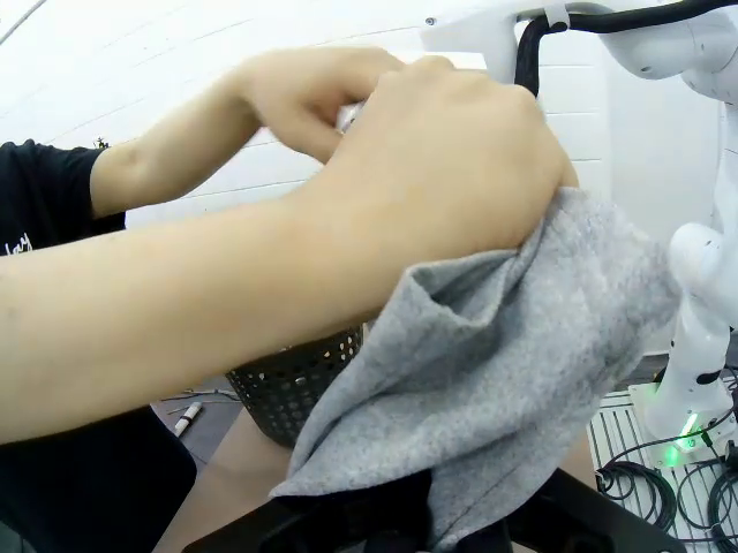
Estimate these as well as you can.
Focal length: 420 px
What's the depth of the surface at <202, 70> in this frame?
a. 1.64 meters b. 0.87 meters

a

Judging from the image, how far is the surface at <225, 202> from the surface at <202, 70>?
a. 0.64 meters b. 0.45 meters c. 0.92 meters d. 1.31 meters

a

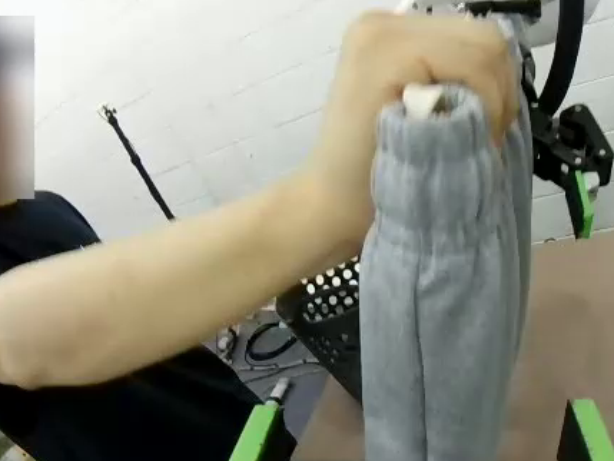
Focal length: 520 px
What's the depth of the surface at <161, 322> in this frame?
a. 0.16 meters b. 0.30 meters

b

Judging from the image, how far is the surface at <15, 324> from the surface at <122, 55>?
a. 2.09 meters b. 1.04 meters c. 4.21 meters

a

